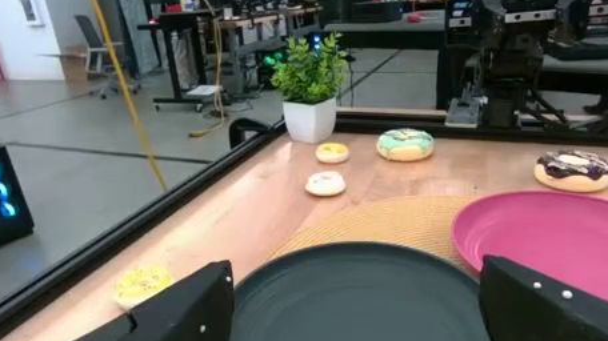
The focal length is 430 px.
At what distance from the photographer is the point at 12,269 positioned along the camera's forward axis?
80.61 inches

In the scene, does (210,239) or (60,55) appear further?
(60,55)

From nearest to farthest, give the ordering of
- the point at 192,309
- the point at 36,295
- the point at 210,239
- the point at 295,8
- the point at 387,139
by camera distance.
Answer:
1. the point at 192,309
2. the point at 36,295
3. the point at 210,239
4. the point at 387,139
5. the point at 295,8

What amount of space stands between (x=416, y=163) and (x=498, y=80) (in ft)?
0.65

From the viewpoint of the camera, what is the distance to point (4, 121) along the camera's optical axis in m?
4.50

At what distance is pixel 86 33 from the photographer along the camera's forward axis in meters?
5.30

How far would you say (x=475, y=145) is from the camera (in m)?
0.67

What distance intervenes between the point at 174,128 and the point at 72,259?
3.85 metres

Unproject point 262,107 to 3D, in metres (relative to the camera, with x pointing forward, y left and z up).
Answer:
(4.247, 0.406, 0.609)

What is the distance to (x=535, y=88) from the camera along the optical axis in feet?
2.21

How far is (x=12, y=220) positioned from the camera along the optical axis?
7.706 ft

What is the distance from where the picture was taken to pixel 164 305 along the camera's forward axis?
0.253 ft

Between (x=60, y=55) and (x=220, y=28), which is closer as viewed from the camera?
(x=220, y=28)

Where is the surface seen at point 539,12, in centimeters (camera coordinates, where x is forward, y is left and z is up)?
(48.6, -26.5, 17.7)

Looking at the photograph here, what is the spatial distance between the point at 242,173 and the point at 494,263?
21.26 inches

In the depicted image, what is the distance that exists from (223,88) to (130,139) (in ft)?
4.68

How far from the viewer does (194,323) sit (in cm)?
7.8

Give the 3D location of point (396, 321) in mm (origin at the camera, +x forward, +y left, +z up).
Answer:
(307, -67, -110)

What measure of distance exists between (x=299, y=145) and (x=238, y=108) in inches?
148.92

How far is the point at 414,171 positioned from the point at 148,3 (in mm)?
4403

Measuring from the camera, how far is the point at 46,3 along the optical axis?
515.8cm

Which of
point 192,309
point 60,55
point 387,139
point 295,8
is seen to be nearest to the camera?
point 192,309

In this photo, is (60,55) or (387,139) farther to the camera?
(60,55)
